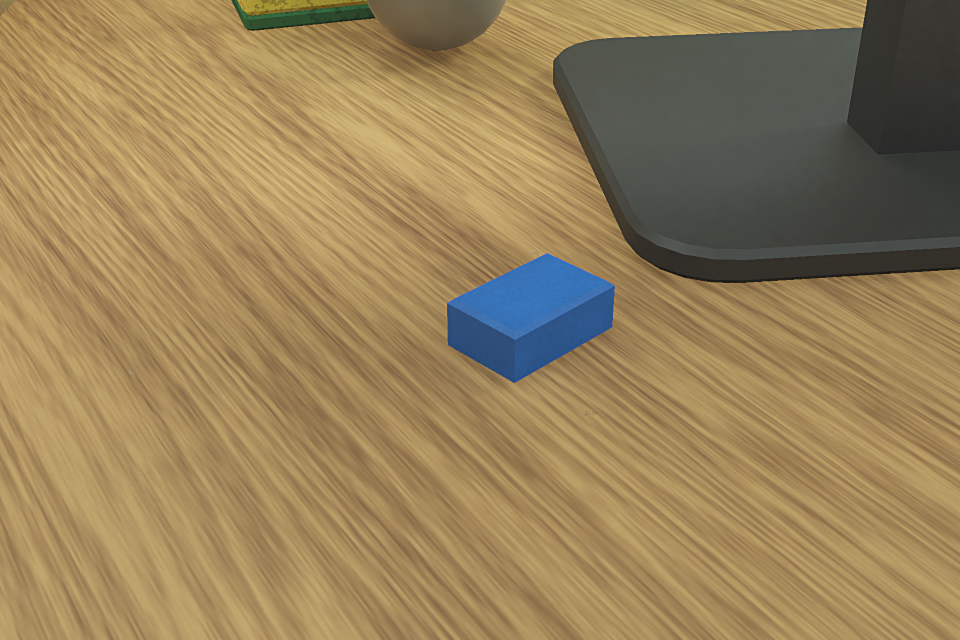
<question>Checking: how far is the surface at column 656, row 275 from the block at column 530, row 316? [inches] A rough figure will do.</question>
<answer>2 inches.</answer>
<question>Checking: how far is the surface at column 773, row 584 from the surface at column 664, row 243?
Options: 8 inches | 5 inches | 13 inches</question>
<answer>5 inches</answer>
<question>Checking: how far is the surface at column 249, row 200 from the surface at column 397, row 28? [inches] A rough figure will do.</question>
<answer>5 inches.</answer>
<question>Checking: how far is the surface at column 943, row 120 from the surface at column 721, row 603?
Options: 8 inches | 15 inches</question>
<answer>8 inches</answer>
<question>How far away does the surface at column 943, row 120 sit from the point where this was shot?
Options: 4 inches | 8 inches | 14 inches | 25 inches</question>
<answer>14 inches</answer>
